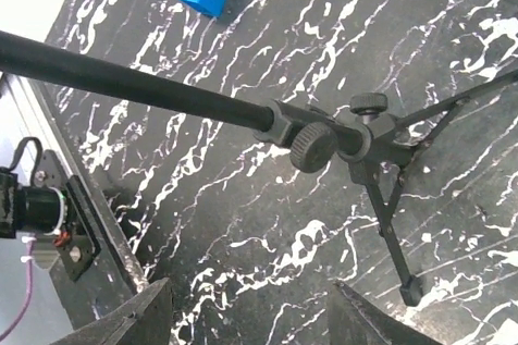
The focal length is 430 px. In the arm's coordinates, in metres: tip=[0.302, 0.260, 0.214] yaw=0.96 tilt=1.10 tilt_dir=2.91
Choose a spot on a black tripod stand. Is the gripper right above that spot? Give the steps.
Black tripod stand: at (323, 139)
Spot straight below the gripper: (409, 285)
Offset right in the image ≈ -0.002 m
Offset up in the image ≈ 0.072 m
Image right, in the arm's axes = (cos(yaw), sin(yaw)) = (cos(0.96), sin(0.96)) = (0.574, 0.819)
Image up, in the arm's axes = (-sin(yaw), cos(yaw)) = (-0.819, 0.574)
Move = offset right * image right + offset up * image up = -0.002 * (0.574, 0.819) + 0.072 * (-0.819, 0.574) = (-0.060, 0.040) m
Goal = tip + move = (0.302, 0.260) + (-0.060, 0.040) = (0.242, 0.300) m
Length of the move = sqrt((-0.060)^2 + 0.040^2) = 0.072 m
Lined up (within 0.02 m)? 0.072 >= 0.02, so no
